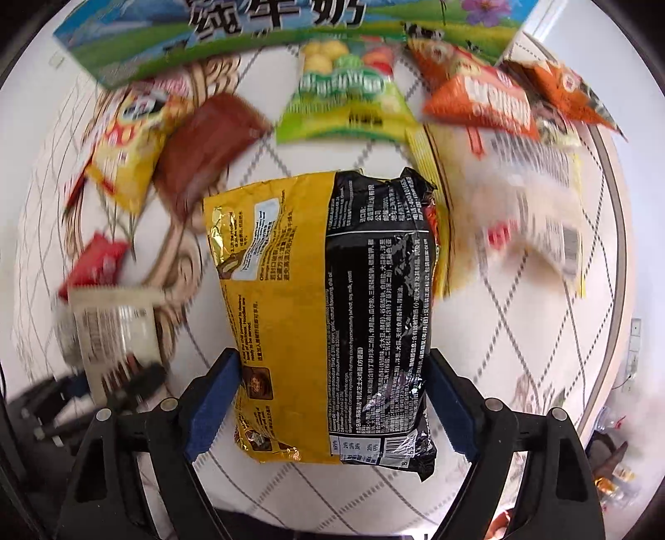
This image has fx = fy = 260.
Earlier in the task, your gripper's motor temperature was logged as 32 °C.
What distance separates point x=221, y=374 from the camera? Reply in plain English.
Answer: Estimated at 8.5 cm.
Find which of point x=404, y=316 and the patterned worktop at x=520, y=332 lies farther from the camera. Reply in plain English.
Answer: Farther: the patterned worktop at x=520, y=332
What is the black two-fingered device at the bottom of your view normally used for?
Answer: It is used for gripping and picking up objects.
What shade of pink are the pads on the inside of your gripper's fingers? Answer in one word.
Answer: Blue
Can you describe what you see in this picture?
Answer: A black gripper reaches toward a large yellow and black package on a patterned white table, with several smaller colourful packets and a printed box around it.
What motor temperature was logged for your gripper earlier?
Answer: The logged motor temperature was 32 °C.
Give the depth of point x=264, y=214 relative to the camera. Reply in plain English.
Answer: About 9.9 cm.
